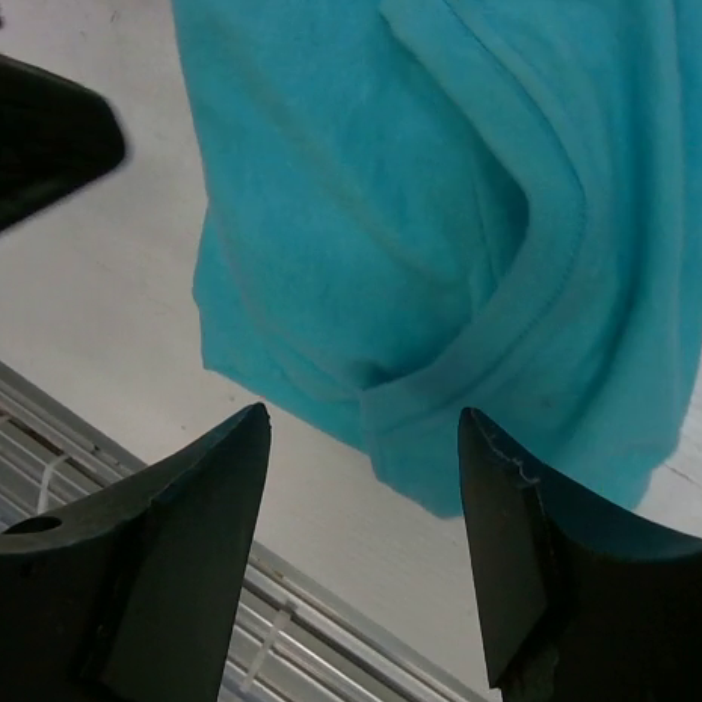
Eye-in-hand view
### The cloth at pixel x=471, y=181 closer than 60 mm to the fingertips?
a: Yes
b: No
b

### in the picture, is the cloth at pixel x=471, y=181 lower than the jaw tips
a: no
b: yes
a

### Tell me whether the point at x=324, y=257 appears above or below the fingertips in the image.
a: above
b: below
a

